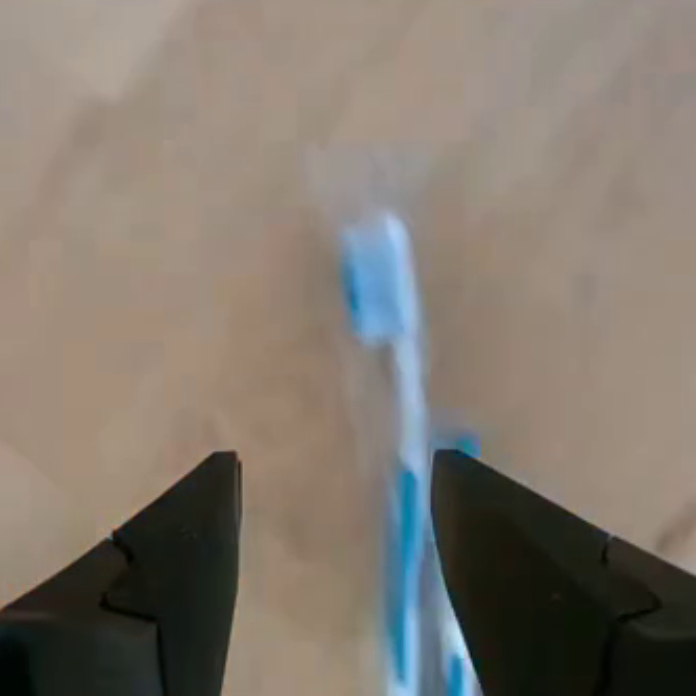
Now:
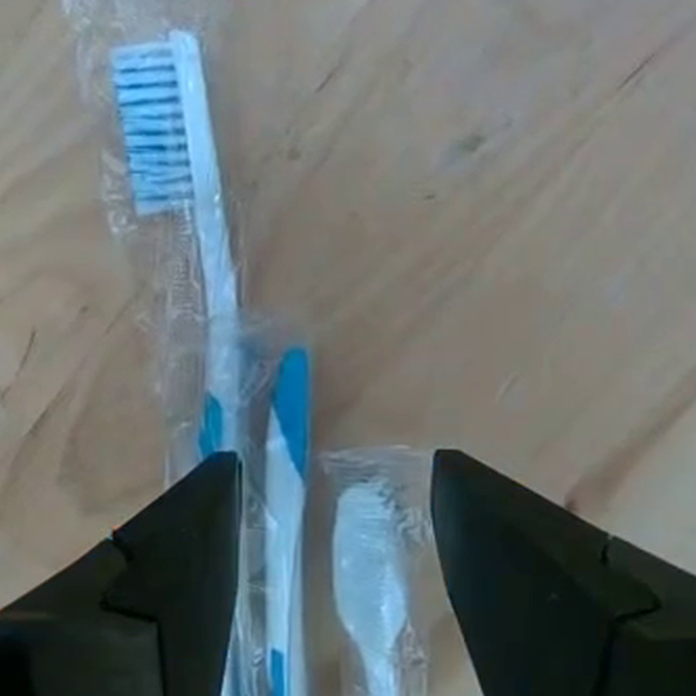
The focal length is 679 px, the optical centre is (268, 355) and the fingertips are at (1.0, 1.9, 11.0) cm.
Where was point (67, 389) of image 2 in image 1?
[292, 471]
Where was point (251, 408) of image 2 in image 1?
[431, 477]
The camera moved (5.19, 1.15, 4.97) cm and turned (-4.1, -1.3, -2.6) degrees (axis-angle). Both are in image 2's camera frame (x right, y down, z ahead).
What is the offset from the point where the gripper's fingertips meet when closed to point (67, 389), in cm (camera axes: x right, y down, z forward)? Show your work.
In image 1: (292, 471)
Lens distortion: small
With the camera's turn undone = (292, 471) rotated by (4.1, 1.3, 2.6) degrees = (303, 423)
Shift in x = 303 − 67 = 236 px
Pixels from centre = 303 − 268 = 35 px
Depth = (focal length × move right − pixels from centre × move ahead) / shift = (679 × 5.19 − 35 × 4.97) / 236 = (3524.01 − 173.95) / 236 = 3350.06 / 236 = 14.2 cm
Right of the camera = (x − centre x) × depth / focal length = (67 − 268) × 14.2 / 679 = -4.2 cm
Down from the camera = (y − centre y) × depth / focal length = (389 − 355) × 14.2 / 679 = 0.7 cm
From the fingertips = (right, down, depth) − fingertips = (-4.2, 0.7, 14.2) − (1.0, 1.9, 11.0) = (-5.2, -1.2, 3.2) cm
Between the fingers? no
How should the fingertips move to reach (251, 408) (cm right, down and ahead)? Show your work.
In image 1: (431, 477)
Lens distortion: small
With the camera's turn undone = (431, 477) rotated by (4.1, 1.3, 2.6) degrees = (441, 435)
Shift in x = 441 − 251 = 190 px
Pixels from centre = 441 − 268 = 173 px
Depth = (focal length × move right − pixels from centre × move ahead) / shift = (679 × 5.19 − 173 × 4.97) / 190 = (3524.01 − 859.81) / 190 = 2664.2 / 190 = 14.0 cm
Right of the camera = (x − centre x) × depth / focal length = (251 − 268) × 14.0 / 679 = -0.4 cm
Down from the camera = (y − centre y) × depth / focal length = (408 − 355) × 14.0 / 679 = 1.1 cm
From the fingertips = (right, down, depth) − fingertips = (-0.4, 1.1, 14.0) − (1.0, 1.9, 11.0) = (-1.4, -0.8, 3.0) cm
Between the fingers? no
